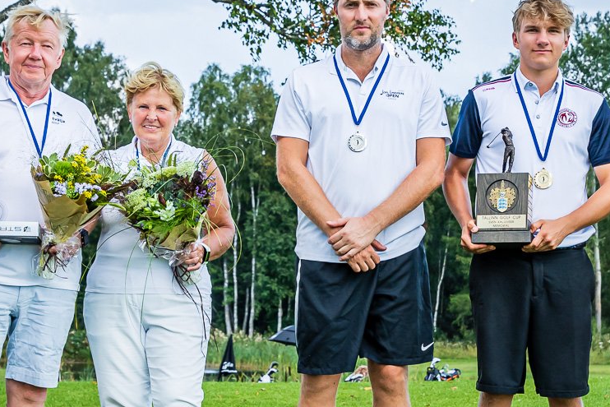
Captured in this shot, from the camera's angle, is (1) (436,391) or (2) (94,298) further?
(1) (436,391)

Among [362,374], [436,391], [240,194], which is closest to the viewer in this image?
[436,391]

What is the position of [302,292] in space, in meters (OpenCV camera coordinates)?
(-0.01, 0.40, 4.73)

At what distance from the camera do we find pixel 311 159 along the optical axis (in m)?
4.85

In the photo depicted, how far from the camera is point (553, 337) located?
4683mm

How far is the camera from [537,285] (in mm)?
4696

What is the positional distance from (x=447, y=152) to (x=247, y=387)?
7.63 meters

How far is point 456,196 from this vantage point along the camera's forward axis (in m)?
5.01

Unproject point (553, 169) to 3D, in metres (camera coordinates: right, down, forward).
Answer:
(1.14, -0.16, 4.76)

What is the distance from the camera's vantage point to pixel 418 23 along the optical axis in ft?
50.3

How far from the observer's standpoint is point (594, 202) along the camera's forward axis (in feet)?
15.3

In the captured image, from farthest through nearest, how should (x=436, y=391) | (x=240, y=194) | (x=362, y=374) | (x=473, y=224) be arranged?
(x=240, y=194) → (x=362, y=374) → (x=436, y=391) → (x=473, y=224)

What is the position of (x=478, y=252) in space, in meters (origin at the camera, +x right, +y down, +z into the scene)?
(0.81, 0.23, 4.83)

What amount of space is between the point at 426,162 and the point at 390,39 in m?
10.6

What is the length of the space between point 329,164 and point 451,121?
143 feet

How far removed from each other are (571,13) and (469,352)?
1047 inches

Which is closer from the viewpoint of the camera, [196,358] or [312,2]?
[196,358]

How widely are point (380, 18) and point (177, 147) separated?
1.14 meters

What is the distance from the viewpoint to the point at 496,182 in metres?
4.61

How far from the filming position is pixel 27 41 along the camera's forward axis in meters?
4.72

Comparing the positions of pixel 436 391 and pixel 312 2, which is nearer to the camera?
pixel 436 391

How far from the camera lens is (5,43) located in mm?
4843

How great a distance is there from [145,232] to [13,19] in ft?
3.89
